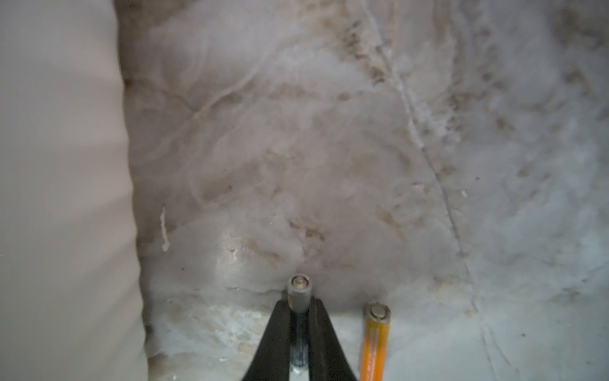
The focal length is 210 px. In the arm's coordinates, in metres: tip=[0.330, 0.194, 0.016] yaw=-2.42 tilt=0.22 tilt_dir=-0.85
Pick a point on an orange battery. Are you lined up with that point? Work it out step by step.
Orange battery: pixel (377, 312)
Going straight down, the gripper lands at: (301, 311)
Offset right in the image ≈ 0.032 m
Offset up in the image ≈ 0.002 m
Image right, in the arm's axes = (cos(yaw), sin(yaw)) = (cos(-2.42), sin(-2.42)) = (-0.751, -0.661)
Image up, in the arm's axes = (-sin(yaw), cos(yaw)) = (0.661, -0.751)
Move = offset right * image right + offset up * image up = 0.032 * (-0.751, -0.661) + 0.002 * (0.661, -0.751) = (-0.023, -0.023) m
Target = tip + move = (0.330, 0.194) + (-0.023, -0.023) = (0.307, 0.171) m
Distance to move = sqrt((-0.023)^2 + (-0.023)^2) = 0.033 m
Lined up (within 0.02 m)? 0.033 >= 0.02, so no
